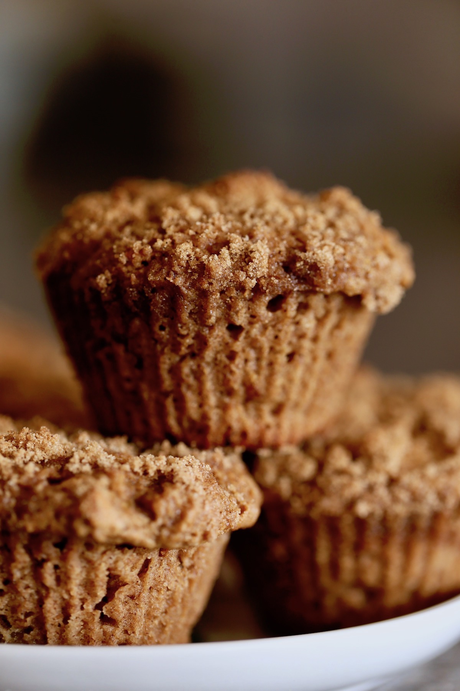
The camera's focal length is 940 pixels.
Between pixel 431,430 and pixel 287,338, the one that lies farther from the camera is pixel 431,430.
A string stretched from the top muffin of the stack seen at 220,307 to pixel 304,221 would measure 2.5 cm.
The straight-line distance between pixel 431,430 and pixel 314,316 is 5.0 cm.
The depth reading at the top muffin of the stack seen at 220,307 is 17.5 cm.
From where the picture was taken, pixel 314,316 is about 18.5 cm away.
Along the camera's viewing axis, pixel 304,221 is 18.4 cm out.
